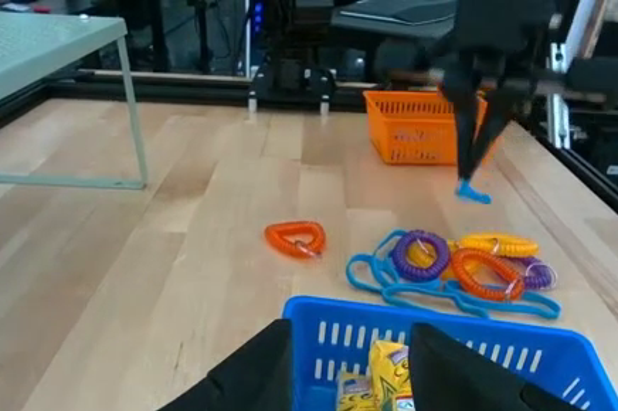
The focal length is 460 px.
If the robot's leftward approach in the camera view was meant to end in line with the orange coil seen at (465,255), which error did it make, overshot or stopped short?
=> overshot
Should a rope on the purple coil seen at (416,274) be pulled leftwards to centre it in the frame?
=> yes
